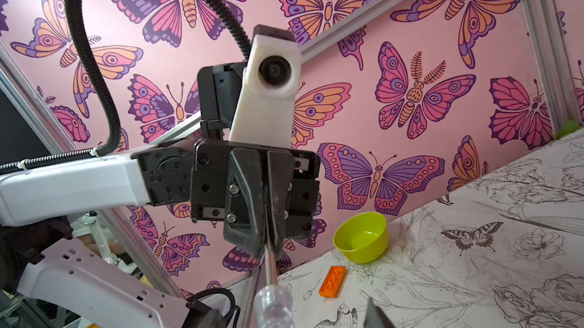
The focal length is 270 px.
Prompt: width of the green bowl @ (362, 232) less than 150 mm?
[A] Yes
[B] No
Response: A

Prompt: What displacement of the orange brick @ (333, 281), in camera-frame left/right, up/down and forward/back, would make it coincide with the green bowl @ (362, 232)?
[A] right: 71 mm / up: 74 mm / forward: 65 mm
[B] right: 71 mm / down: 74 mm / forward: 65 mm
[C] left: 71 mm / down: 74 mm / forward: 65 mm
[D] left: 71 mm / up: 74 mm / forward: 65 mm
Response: A

